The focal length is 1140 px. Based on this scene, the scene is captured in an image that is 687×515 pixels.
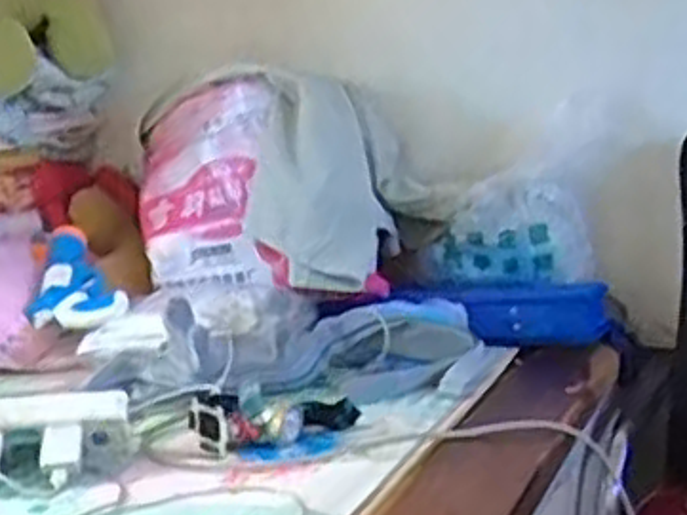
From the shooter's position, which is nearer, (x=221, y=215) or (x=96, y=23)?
(x=221, y=215)

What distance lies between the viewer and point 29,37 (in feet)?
5.59

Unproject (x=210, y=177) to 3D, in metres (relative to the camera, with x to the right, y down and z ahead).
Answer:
(-0.190, -0.115, 1.654)

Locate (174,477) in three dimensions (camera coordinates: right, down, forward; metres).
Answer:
(-0.162, 0.212, 1.115)

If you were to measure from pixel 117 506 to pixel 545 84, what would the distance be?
96.4cm

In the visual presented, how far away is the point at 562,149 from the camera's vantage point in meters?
1.68

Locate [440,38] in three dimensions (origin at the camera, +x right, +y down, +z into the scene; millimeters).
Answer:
(156, -350, 1823)

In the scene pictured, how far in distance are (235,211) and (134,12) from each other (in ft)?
2.13

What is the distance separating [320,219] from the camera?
1.62m

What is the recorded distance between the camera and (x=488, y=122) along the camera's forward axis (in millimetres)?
1824

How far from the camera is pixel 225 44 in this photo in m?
2.09

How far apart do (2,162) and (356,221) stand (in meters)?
0.56

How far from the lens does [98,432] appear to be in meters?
1.18

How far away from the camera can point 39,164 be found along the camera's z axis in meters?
1.86

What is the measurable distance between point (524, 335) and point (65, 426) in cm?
67.3

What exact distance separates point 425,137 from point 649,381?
603 mm

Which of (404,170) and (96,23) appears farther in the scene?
(96,23)

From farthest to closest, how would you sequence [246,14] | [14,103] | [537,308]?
1. [246,14]
2. [14,103]
3. [537,308]

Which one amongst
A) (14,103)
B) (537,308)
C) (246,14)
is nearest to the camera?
(537,308)

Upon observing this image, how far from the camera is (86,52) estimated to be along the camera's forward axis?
193.0 centimetres

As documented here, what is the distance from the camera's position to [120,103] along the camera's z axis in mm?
2004

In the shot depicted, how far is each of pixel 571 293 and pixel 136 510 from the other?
28.61 inches
